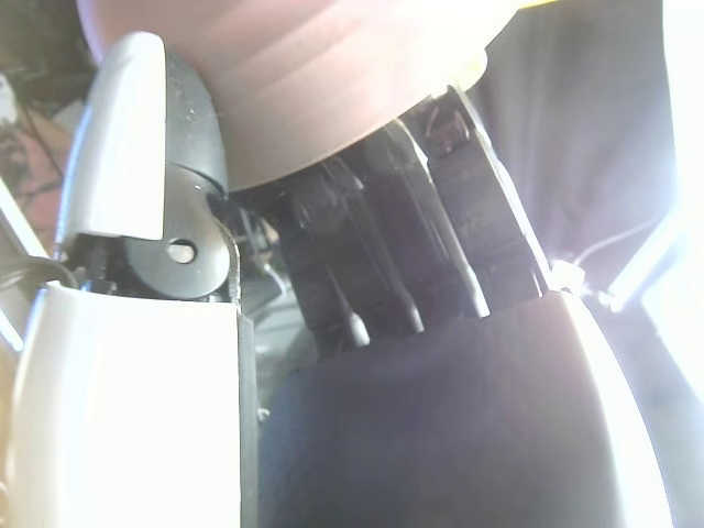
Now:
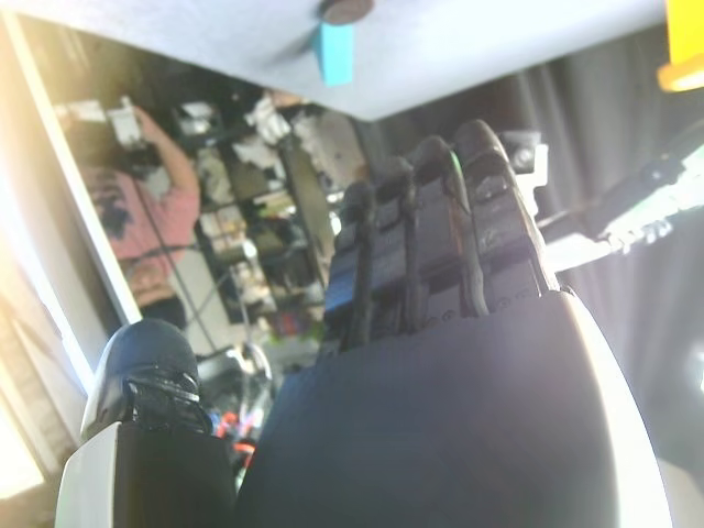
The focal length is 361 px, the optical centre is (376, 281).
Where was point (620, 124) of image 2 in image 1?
[519, 61]
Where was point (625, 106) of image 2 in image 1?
[522, 43]
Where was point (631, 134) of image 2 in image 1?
[528, 71]
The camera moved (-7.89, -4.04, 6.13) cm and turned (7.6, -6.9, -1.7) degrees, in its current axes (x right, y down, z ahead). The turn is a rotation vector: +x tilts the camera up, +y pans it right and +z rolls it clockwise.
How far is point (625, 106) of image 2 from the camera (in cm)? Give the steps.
Same point in image 1: (522, 43)
Lens distortion: small
With the camera's turn undone = (522, 43) rotated by (-7.6, 6.9, 1.7) degrees = (568, 100)
Parallax in x = 568 - 625 = -57 px
Pixels from centre = 568 - 376 = 192 px
Depth = (focal length * move right - pixels from centre * move ahead) / parallax = (361 * (-7.89) - 192 * 6.13) / (-57) = (-2848.29 - 1176.96) / (-57) = -4025.25 / (-57) = 70.6 cm
